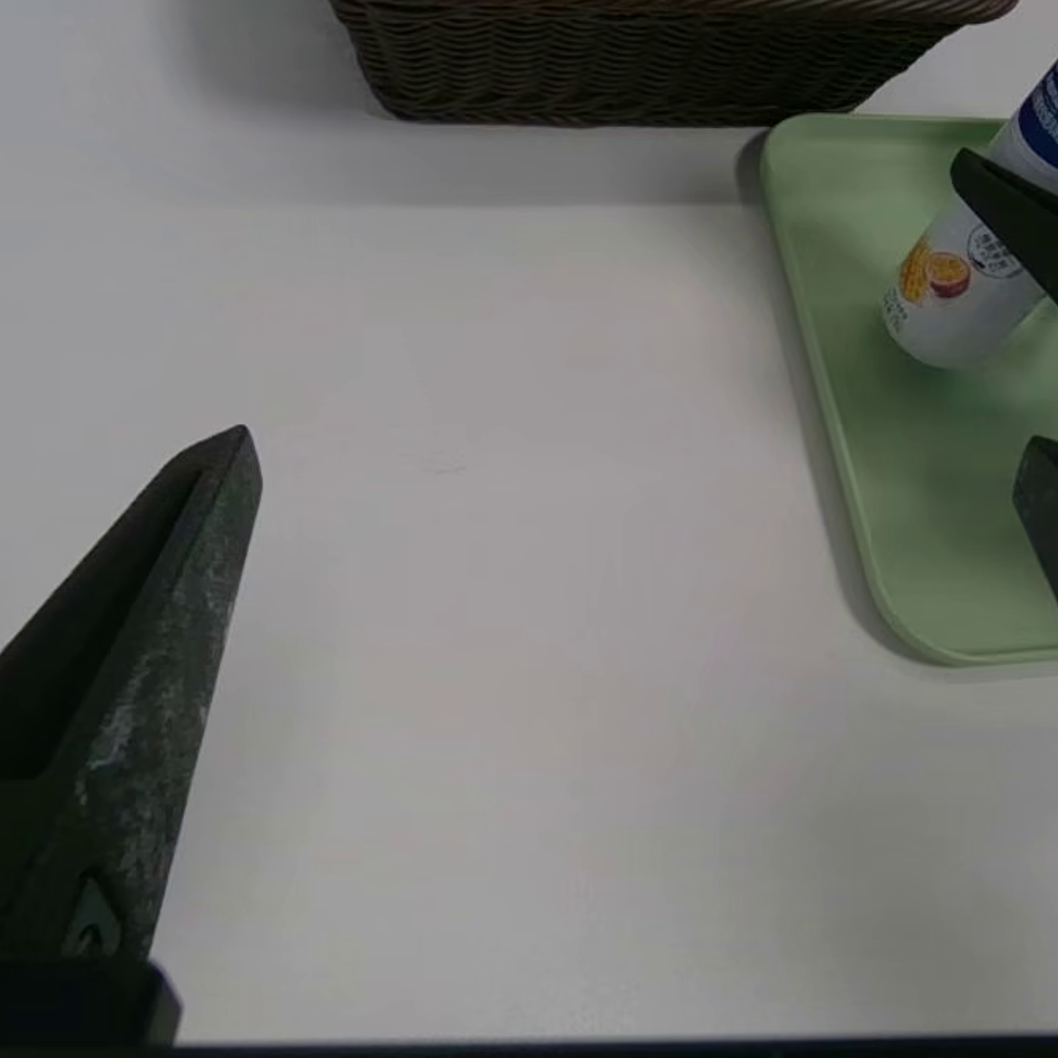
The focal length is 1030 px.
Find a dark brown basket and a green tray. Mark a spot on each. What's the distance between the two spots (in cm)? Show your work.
Dark brown basket: at (697, 22), depth ≈ 39.9 cm
Green tray: at (928, 426), depth ≈ 41.6 cm
Difference in the image plane ≈ 18.4 cm
Depth difference = 41.6 − 39.9 = 1.7 cm
Distance = √(difference in the image plane² + depth difference²) = √(18.4² + 1.7²) = 18.5 cm
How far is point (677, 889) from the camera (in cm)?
32.0
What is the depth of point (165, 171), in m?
0.43
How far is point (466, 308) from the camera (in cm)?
41.5
